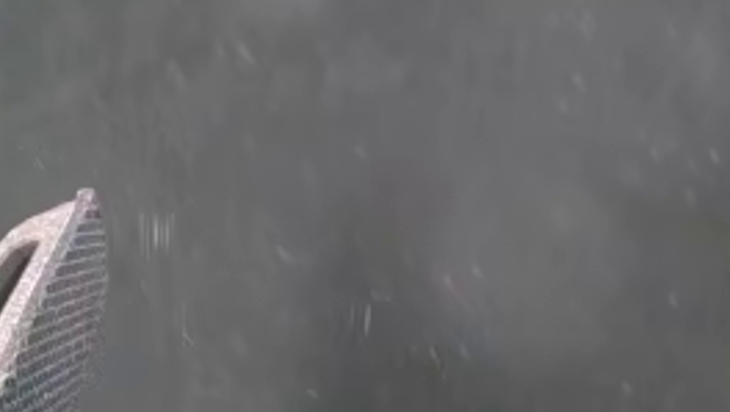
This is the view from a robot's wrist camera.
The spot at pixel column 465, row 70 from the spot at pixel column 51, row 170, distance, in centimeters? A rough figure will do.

roughly 11 cm

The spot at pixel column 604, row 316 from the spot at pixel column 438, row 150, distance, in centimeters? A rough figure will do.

roughly 6 cm

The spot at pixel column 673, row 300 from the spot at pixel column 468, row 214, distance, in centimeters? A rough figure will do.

roughly 5 cm

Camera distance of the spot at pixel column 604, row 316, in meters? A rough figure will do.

Looks like 0.21 m.

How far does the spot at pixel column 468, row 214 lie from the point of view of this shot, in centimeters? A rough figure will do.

It's about 22 cm away.

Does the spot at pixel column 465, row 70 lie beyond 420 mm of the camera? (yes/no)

no

